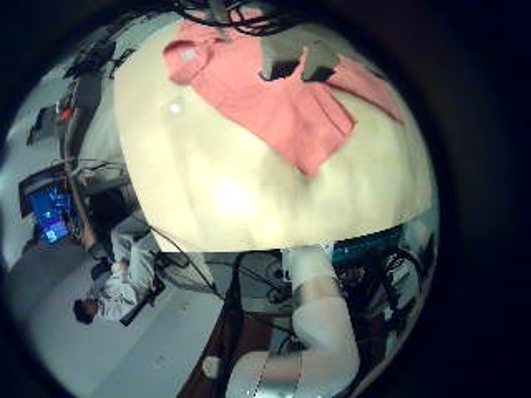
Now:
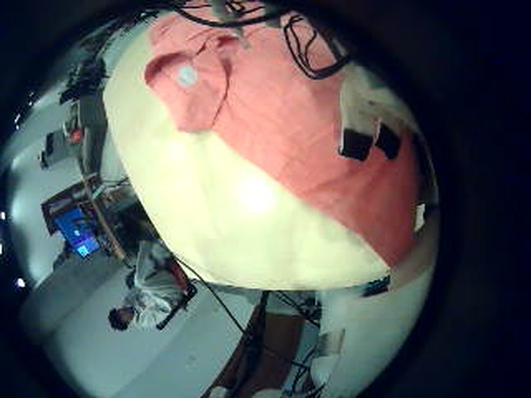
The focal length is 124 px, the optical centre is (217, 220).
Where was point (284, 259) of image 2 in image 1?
[253, 212]
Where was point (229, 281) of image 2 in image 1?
[204, 245]
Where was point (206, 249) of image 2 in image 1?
[186, 211]
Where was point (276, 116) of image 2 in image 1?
[253, 107]
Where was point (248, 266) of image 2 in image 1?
[222, 223]
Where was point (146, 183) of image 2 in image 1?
[140, 149]
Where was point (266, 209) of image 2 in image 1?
[240, 167]
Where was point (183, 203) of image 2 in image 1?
[173, 165]
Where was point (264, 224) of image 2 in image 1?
[238, 180]
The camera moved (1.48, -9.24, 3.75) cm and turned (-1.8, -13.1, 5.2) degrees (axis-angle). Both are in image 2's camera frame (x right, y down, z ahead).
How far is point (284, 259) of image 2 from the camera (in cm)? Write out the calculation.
Match in image 1: (253, 212)
Lens distortion: too large to triangulate
Depth ≈ 17.6 cm
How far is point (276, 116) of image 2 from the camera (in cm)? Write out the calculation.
Match in image 1: (253, 107)
Lens distortion: too large to triangulate
Depth ≈ 9.7 cm
